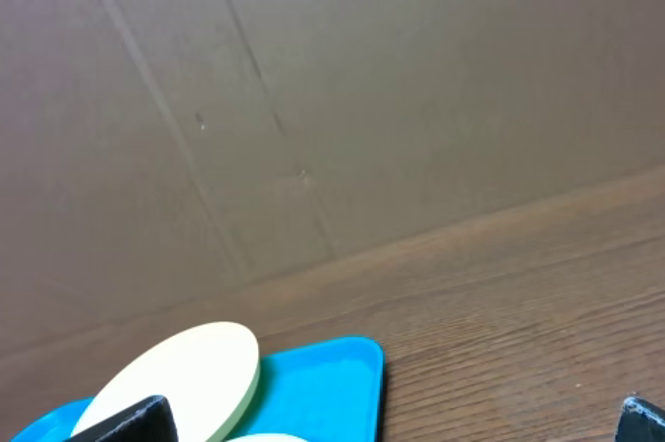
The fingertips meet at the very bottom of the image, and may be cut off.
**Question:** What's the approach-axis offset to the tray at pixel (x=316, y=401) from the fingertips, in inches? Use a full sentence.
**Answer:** Ignoring sideways offset, the tray at pixel (x=316, y=401) is ahead of the fingertips along the gripper's axis by 9.1 inches.

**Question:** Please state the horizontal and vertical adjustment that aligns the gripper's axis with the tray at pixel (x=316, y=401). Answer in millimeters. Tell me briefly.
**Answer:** Shift 66 millimeters to the left and 205 millimeters down.

